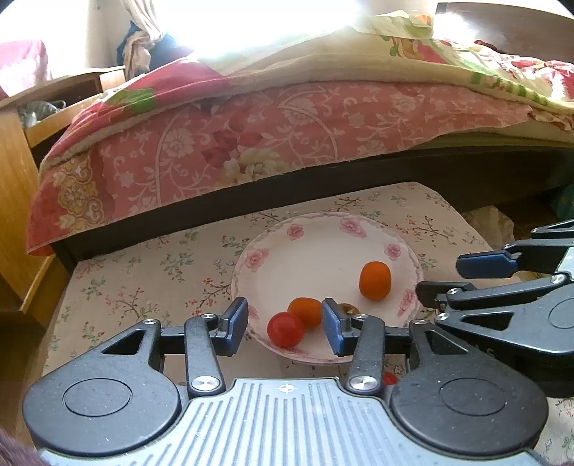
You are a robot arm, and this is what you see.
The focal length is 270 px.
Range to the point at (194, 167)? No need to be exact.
The point at (194, 167) sits about 32 centimetres away.
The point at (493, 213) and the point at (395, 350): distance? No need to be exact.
82 centimetres
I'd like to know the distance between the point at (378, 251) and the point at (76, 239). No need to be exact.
Looks like 42 centimetres.
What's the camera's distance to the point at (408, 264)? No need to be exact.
Looks like 25 centimetres.
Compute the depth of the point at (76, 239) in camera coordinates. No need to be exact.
32 centimetres.
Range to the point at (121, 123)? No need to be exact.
Its depth is about 27 centimetres.
